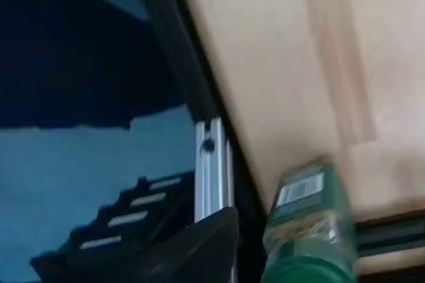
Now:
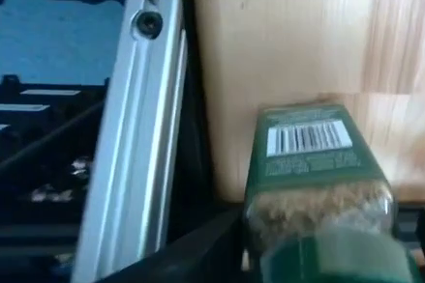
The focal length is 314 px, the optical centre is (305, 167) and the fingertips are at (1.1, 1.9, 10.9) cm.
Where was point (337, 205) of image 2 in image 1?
[303, 226]
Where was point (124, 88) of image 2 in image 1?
[201, 184]
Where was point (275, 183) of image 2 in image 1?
[277, 220]
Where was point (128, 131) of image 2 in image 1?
[207, 208]
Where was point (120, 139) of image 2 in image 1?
[204, 212]
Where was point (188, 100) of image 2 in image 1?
[238, 181]
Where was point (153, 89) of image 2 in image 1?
[215, 181]
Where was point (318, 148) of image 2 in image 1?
[305, 195]
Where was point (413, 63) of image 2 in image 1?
[371, 123]
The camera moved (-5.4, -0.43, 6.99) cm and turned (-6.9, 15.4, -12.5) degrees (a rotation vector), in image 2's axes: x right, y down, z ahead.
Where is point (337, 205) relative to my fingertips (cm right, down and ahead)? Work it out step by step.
Same point in image 1: (303, 226)
Lens distortion: small
Without the rotation = (303, 226) rotated by (6.9, -15.4, 12.5) degrees = (208, 178)
Disparity in x = 208 - 337 = -129 px
Pixels from centre = 208 - 305 = -97 px
Depth = (focal length · move right - pixels from centre · move ahead) / disparity = (314 · (-5.4) - (-97) · 6.99) / (-129) = (-1695.6 - (-678.03)) / (-129) = -1017.57 / (-129) = 7.9 cm
Right of the camera = (x - centre x) · depth / focal length = (337 - 305) · 7.9 / 314 = 0.8 cm
Down from the camera = (y - centre y) · depth / focal length = (205 - 167) · 7.9 / 314 = 1.0 cm
Offset = (right, down, depth) - fingertips = (0.8, 1.0, 7.9) - (1.1, 1.9, 10.9) = (-0.3, -0.9, -3.0) cm
Between the fingers? no
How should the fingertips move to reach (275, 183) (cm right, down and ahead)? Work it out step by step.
Same point in image 1: (277, 220)
Lens distortion: small
Without the rotation = (277, 220) rotated by (6.9, -15.4, 12.5) degrees = (182, 167)
Disparity in x = 182 - 275 = -93 px
Pixels from centre = 182 - 305 = -123 px
Depth = (focal length · move right - pixels from centre · move ahead) / disparity = (314 · (-5.4) - (-123) · 6.99) / (-93) = (-1695.6 - (-859.77)) / (-93) = -835.83 / (-93) = 9.0 cm
Right of the camera = (x - centre x) · depth / focal length = (275 - 305) · 9.0 / 314 = -0.9 cm
Down from the camera = (y - centre y) · depth / focal length = (183 - 167) · 9.0 / 314 = 0.5 cm
Offset = (right, down, depth) - fingertips = (-0.9, 0.5, 9.0) - (1.1, 1.9, 10.9) = (-2.0, -1.4, -1.9) cm
Between the fingers? no
